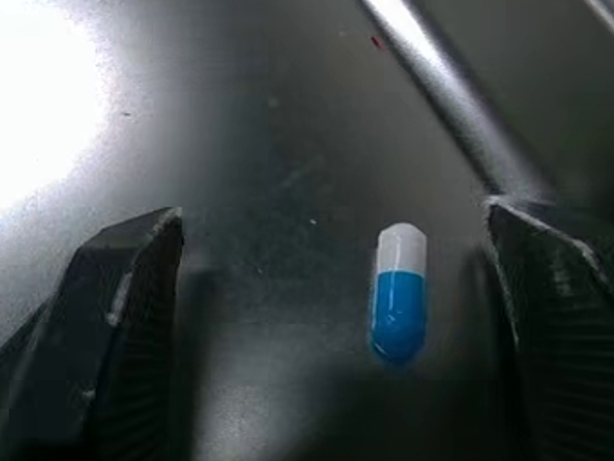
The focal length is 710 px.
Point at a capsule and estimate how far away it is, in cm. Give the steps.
Position in the image: (398, 321)
Endpoints: (397, 224), (397, 364)
Apparent size = 364 − 224 = 140 px
Physical size ≈ 2.1 cm
Distance = focal length × physical size ÷ apparent size = 710 × 2.1 ÷ 140 = 10.7 cm
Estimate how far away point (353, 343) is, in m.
0.101
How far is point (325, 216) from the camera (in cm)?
11.1
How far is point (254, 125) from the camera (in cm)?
11.9
